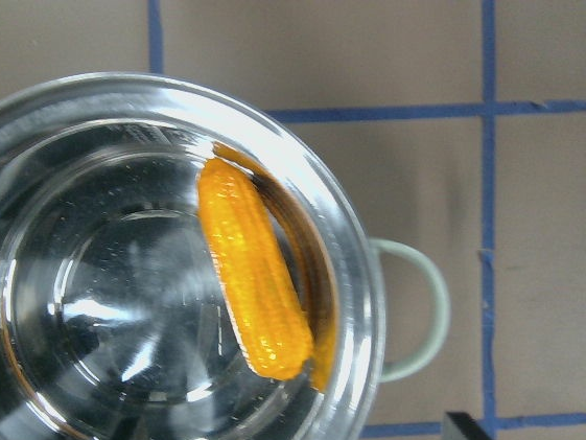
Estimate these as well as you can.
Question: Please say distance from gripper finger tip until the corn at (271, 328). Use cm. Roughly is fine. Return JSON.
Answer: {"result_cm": 11}

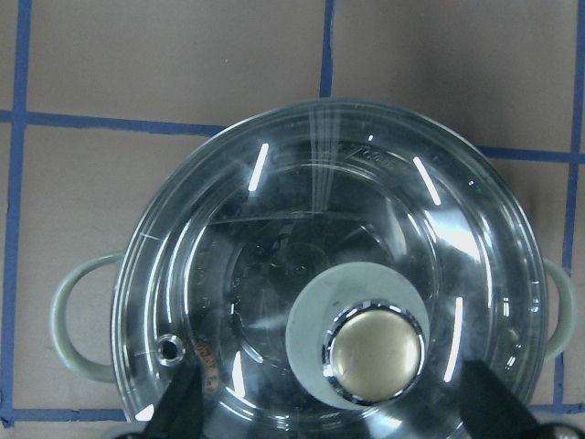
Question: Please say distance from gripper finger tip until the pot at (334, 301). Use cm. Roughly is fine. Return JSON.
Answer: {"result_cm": 3}

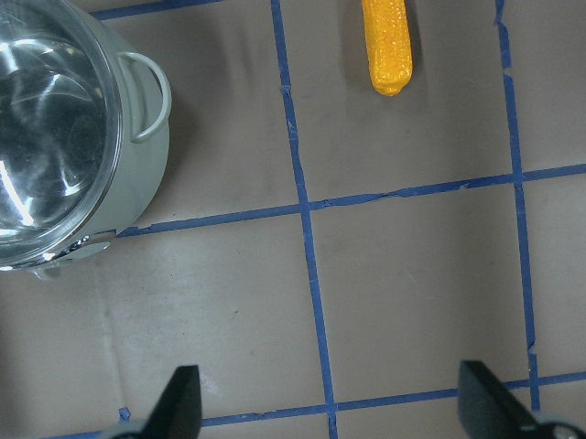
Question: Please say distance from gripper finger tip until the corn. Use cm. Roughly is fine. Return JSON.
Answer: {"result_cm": 37}

